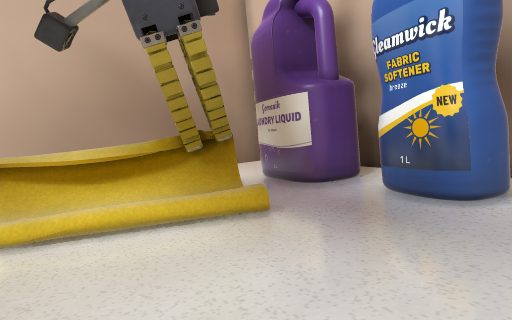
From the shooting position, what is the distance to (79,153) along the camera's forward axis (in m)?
0.34

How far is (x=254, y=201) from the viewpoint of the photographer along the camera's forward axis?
290 mm

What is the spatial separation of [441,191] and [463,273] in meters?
0.14

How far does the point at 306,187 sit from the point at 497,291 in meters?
0.27

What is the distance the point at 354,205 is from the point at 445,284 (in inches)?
5.97

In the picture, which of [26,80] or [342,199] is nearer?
[342,199]

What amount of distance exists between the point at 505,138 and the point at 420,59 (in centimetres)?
8.4

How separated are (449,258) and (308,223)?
0.10 m

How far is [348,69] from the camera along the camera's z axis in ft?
1.80

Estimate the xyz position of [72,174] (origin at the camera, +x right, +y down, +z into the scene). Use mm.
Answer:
(-179, 14, 357)

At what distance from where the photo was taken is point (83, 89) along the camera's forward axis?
726 millimetres

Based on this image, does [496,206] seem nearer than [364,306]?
No

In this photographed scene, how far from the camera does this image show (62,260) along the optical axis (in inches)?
8.76

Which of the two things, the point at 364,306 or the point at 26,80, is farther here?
the point at 26,80

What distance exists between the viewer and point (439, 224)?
8.76 inches

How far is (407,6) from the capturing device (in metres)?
0.28

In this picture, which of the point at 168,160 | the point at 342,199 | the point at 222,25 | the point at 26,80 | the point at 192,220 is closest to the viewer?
the point at 192,220

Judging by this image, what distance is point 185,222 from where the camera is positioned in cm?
29.2

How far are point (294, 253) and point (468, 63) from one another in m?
0.19

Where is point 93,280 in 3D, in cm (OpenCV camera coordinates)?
(-8.2, 6.1, 18.4)

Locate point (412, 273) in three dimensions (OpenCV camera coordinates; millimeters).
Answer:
(67, 49, 157)

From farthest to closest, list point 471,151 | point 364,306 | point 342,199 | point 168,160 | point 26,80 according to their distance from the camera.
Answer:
point 26,80 → point 168,160 → point 342,199 → point 471,151 → point 364,306

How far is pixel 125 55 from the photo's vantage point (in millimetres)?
756
